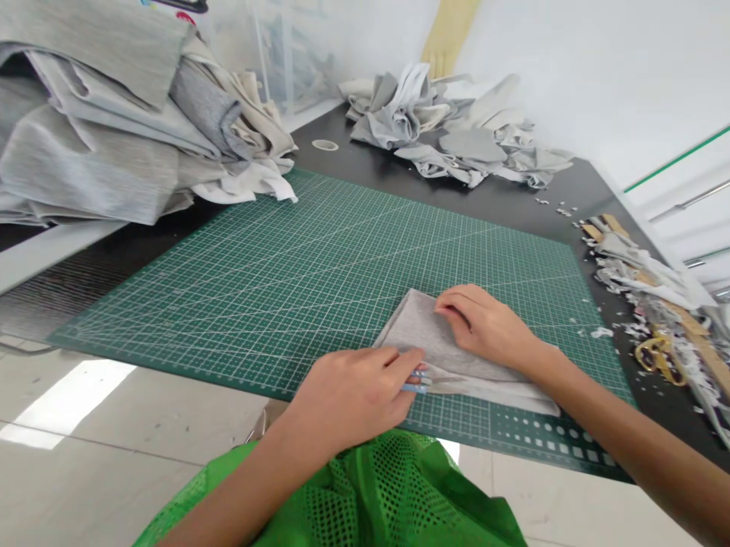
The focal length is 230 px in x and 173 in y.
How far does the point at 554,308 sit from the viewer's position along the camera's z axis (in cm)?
34.5

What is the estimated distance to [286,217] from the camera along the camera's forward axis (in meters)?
0.366

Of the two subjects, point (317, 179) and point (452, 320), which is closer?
point (452, 320)

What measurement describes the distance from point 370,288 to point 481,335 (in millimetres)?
146

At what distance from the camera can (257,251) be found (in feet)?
1.035

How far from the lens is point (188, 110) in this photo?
0.974 feet

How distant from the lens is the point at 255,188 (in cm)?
39.1

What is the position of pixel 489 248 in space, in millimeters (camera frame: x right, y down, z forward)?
(225, -59, 407)

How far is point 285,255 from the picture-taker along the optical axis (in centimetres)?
31.9

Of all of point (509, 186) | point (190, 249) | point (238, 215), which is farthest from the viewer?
point (509, 186)

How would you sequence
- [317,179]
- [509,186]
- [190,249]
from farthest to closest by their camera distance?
[509,186] > [317,179] > [190,249]

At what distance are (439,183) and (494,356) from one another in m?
0.515

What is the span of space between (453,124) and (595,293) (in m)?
0.687

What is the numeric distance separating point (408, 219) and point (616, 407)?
393 mm

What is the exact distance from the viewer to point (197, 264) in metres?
0.289

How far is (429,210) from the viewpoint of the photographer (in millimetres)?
448

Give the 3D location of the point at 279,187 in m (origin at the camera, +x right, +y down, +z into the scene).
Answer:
(-0.133, -0.179, 0.373)

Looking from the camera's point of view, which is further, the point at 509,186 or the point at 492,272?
the point at 509,186

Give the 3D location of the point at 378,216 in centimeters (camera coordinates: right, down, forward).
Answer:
(2.6, -13.3, 40.7)

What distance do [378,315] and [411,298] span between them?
0.165 feet

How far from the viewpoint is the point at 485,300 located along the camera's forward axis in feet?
0.821

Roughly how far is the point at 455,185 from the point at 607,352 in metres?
0.512

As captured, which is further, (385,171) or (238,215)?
(385,171)
